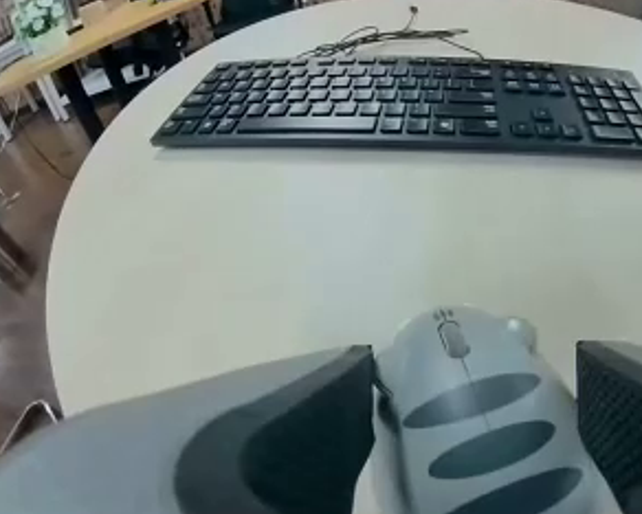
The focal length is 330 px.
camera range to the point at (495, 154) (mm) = 194
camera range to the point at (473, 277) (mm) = 151
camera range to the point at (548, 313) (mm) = 128
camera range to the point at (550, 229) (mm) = 151
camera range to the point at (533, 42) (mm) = 316
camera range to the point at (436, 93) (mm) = 225
